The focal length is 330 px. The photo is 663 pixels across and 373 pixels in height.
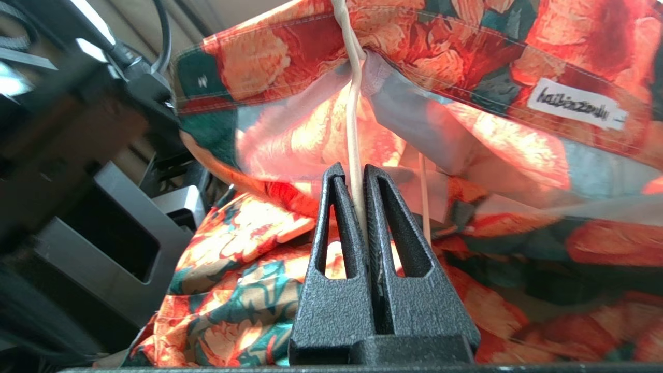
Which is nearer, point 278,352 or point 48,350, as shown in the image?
point 278,352

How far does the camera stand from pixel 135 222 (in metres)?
0.40

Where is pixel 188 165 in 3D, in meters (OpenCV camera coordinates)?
(-0.276, -0.044, 0.636)

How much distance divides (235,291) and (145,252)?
17.8 centimetres

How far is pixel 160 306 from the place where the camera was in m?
0.37

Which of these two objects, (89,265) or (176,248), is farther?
(176,248)

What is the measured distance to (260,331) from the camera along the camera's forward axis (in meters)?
0.28

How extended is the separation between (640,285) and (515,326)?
2.85 inches

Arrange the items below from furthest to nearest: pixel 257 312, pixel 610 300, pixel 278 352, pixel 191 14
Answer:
pixel 191 14 → pixel 257 312 → pixel 278 352 → pixel 610 300

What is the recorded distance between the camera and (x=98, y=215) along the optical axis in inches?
14.60

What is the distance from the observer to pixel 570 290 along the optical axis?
0.683 ft

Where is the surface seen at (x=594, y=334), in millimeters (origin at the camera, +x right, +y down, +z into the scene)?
(148, 83, 188)

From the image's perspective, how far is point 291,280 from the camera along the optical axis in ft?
0.99

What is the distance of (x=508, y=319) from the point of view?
0.21 m

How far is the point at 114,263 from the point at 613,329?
0.42 metres

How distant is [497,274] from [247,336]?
0.683ft

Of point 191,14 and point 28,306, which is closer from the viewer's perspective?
point 28,306

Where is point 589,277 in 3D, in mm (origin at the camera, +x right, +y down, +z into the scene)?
(161, 56, 208)

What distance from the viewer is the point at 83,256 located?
315 mm

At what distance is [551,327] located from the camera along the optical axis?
0.661ft

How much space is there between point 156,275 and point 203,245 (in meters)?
0.06

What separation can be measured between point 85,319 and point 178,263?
0.360 feet

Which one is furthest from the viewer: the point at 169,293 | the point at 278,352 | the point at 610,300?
the point at 169,293
